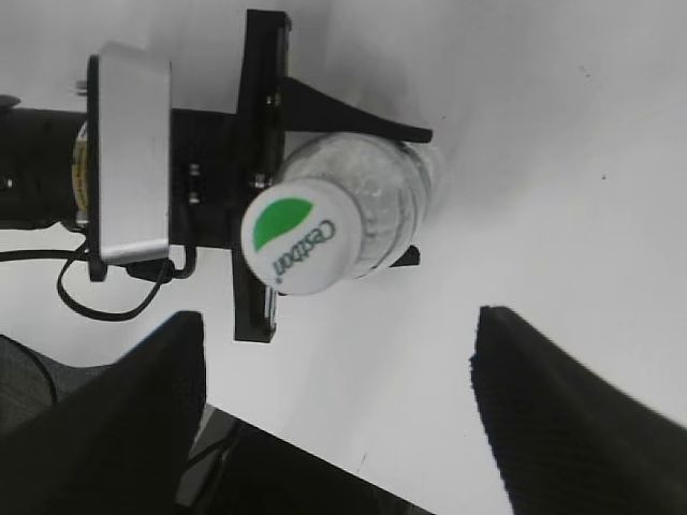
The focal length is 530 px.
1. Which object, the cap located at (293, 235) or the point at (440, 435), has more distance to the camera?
The point at (440, 435) lies farther out.
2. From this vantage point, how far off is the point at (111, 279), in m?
About 0.367 meters.
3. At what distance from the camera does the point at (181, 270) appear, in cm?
Close to 26.6 centimeters.
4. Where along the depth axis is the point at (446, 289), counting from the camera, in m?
Roughly 0.309 meters from the viewpoint.
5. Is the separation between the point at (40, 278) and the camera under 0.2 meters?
no
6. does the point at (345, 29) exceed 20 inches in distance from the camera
no
